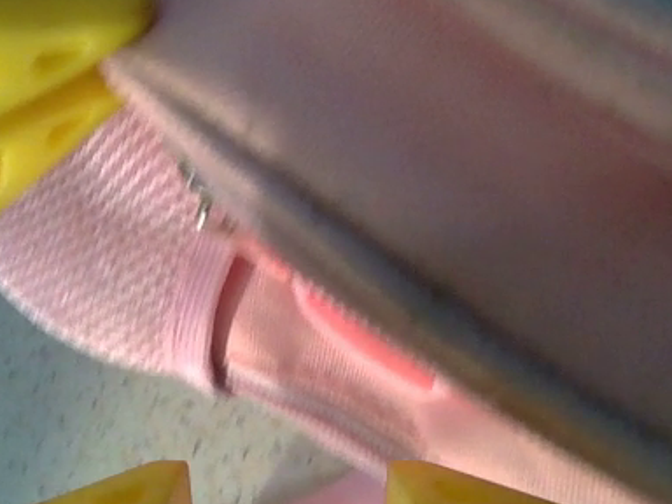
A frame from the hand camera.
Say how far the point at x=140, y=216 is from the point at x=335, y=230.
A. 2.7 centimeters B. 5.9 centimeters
B. 5.9 centimeters
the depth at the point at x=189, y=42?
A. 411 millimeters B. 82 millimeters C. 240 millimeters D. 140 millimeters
B. 82 millimeters
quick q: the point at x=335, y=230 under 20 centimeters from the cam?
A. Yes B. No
A. Yes
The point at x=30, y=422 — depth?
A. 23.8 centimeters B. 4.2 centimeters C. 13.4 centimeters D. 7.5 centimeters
A. 23.8 centimeters
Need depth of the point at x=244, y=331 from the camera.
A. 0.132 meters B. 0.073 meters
A. 0.132 meters
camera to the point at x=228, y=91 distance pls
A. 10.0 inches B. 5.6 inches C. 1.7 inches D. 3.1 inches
D. 3.1 inches
